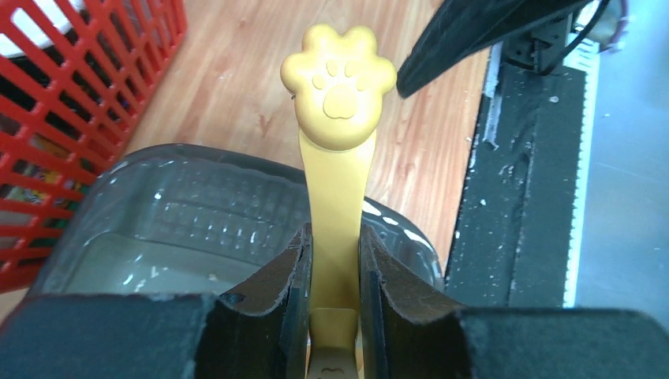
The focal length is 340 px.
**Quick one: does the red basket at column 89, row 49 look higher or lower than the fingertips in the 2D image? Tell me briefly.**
In the 2D image, the red basket at column 89, row 49 appears higher than the fingertips.

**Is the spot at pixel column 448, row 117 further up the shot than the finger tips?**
Yes.

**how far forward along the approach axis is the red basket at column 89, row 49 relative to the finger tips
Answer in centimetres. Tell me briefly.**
Something like 11.3 centimeters.

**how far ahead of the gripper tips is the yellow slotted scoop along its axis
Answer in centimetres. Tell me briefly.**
About 2.3 centimeters along the axis.

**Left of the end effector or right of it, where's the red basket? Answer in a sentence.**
I'd say left.

